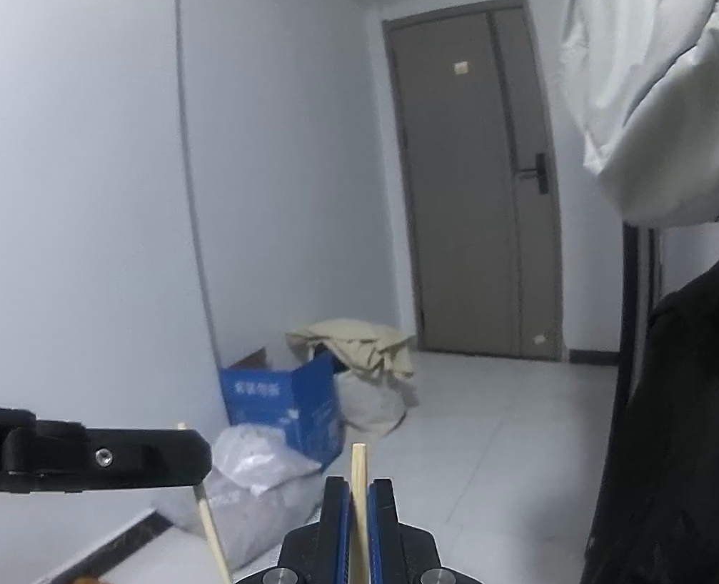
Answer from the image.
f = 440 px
is there a dark door here
yes
What is the depth value of the spot at [128, 551], in m?
0.94m
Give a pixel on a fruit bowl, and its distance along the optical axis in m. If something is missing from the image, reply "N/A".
N/A
Please report the distance between the lens and the spot at [301, 249]. (in m)
1.78m
